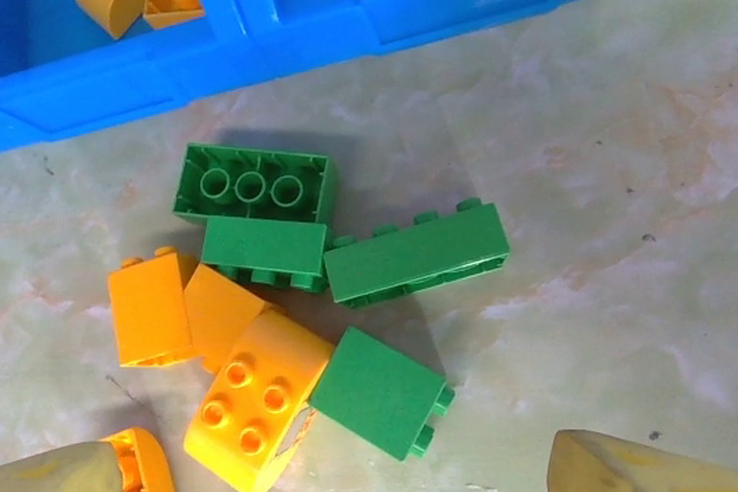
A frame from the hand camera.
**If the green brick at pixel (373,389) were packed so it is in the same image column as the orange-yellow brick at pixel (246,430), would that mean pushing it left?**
yes

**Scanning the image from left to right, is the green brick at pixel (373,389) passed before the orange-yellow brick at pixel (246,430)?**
no

